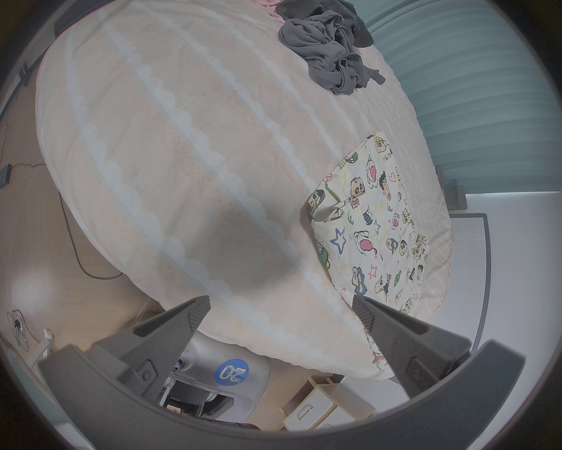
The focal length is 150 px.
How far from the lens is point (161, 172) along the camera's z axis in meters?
0.103

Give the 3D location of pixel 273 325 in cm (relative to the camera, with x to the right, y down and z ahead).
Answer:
(-0.9, 11.5, 15.5)

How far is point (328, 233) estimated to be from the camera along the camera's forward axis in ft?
0.464

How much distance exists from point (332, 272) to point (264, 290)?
82 mm

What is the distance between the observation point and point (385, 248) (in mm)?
272

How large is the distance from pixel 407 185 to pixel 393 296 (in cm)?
32.6

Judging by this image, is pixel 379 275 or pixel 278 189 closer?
pixel 278 189

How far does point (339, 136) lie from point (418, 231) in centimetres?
48.4

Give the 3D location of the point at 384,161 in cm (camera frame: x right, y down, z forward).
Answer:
(23.5, -14.3, 28.7)

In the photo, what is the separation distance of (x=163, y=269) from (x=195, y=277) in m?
0.029

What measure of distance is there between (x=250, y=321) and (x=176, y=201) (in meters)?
0.138

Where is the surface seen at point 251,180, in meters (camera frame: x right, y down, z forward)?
(-0.029, -0.043, 0.143)

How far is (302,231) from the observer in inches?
6.81

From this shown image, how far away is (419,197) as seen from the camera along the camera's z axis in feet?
1.457

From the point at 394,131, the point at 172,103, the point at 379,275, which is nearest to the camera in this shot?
the point at 172,103

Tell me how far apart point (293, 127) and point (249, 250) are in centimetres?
15.5

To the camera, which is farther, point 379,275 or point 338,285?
point 379,275

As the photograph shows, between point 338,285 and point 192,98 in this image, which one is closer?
point 192,98

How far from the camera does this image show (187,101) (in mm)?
108

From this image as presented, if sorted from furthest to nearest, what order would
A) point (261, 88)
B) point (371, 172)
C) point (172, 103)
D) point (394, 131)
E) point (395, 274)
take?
1. point (394, 131)
2. point (395, 274)
3. point (371, 172)
4. point (261, 88)
5. point (172, 103)

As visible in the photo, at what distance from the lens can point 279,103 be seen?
16.0 centimetres

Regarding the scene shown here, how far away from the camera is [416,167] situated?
0.462m

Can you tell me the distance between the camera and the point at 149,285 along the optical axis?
0.106 meters
